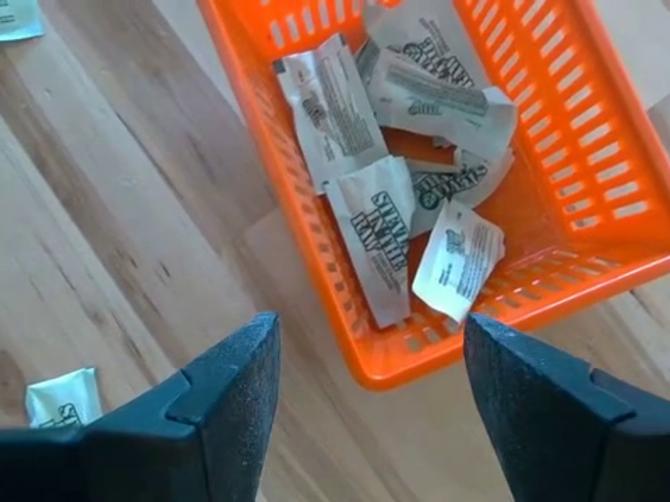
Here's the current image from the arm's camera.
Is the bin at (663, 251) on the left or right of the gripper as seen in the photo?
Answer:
right
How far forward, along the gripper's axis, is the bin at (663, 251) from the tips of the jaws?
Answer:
approximately 3.4 centimeters
